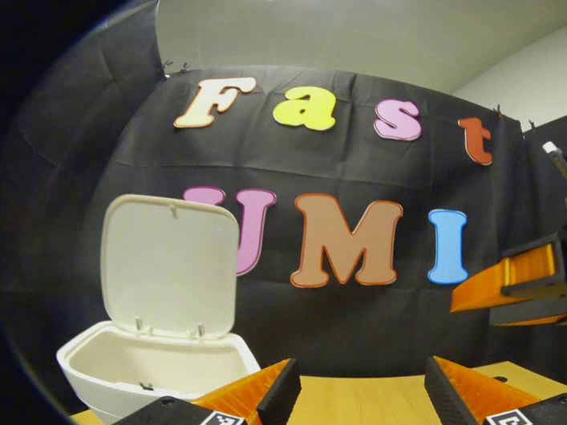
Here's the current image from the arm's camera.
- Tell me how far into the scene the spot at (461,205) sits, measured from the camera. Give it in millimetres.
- 675 millimetres.
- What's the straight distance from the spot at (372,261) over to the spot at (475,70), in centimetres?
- 202.9 centimetres.
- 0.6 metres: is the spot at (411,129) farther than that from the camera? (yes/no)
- Yes.
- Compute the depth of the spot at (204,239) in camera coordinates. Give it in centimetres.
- 30.6 centimetres.
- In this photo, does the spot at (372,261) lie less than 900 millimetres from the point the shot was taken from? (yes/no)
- Yes.
